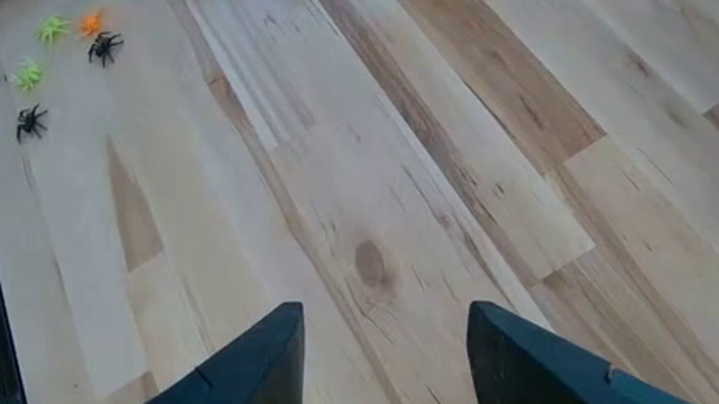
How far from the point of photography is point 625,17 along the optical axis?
0.330 m

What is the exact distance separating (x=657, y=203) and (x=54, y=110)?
448 millimetres

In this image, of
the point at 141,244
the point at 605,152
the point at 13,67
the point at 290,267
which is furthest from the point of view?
the point at 13,67

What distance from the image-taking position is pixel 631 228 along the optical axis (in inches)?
11.18

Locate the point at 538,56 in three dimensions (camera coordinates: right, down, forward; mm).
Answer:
(110, -89, 336)

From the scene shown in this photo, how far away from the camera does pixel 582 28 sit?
0.335 m

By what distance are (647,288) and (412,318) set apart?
12.2cm

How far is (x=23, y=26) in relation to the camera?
490 millimetres

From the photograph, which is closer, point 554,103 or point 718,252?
point 718,252

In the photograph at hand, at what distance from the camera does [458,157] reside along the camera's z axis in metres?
0.325

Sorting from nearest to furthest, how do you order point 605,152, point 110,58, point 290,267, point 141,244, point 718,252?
point 718,252
point 605,152
point 290,267
point 141,244
point 110,58

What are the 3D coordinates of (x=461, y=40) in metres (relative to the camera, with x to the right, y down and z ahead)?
(0.067, -0.105, 0.355)

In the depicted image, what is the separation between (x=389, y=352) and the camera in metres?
0.293

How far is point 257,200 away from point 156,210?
0.080m

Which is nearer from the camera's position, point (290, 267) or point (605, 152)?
point (605, 152)

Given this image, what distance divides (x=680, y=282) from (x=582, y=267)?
0.046 meters

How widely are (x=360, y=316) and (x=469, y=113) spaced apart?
0.141 metres

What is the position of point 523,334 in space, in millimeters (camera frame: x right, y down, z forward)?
(27, 22, 87)

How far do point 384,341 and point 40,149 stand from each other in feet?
1.080

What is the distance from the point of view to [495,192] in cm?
31.1

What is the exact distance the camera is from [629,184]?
11.52 inches

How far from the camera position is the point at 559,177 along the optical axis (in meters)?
0.304
